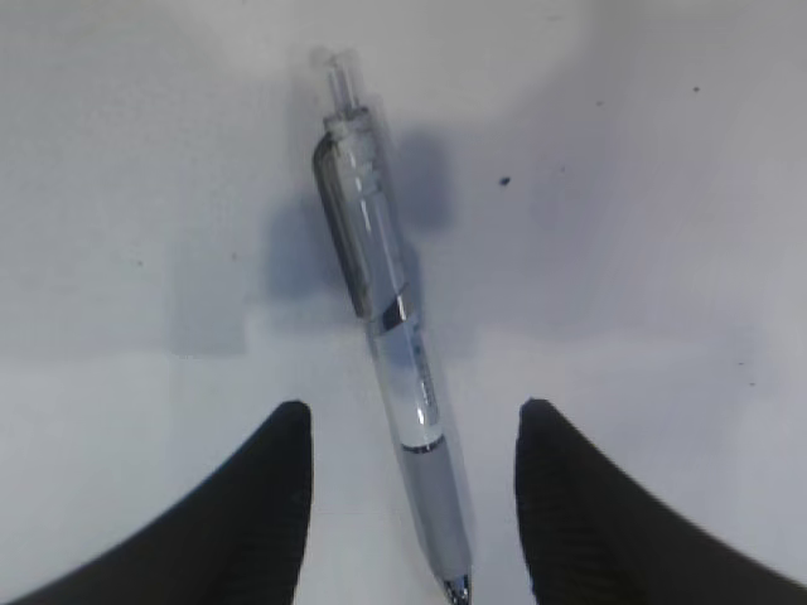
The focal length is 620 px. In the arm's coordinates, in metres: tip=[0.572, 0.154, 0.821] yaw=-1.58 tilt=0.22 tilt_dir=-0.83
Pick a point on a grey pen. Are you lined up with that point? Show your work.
Grey pen: at (354, 192)
Where the gripper would land: (392, 382)
Offset right in the picture ≈ -0.009 m
Offset up in the picture ≈ 0.047 m
Picture right, in the arm's axes = (cos(yaw), sin(yaw)) = (cos(-1.58), sin(-1.58)) = (-0.009, -1.000)
Picture up, in the arm's axes = (-sin(yaw), cos(yaw)) = (1.000, -0.009)
Move = offset right * picture right + offset up * picture up = -0.009 * (-0.009, -1.000) + 0.047 * (1.000, -0.009) = (0.047, 0.009) m
Target = tip + move = (0.572, 0.154) + (0.047, 0.009) = (0.619, 0.163) m
Length of the move = sqrt(0.047^2 + 0.009^2) = 0.048 m
Lined up (within 0.02 m)? 0.048 >= 0.02, so no
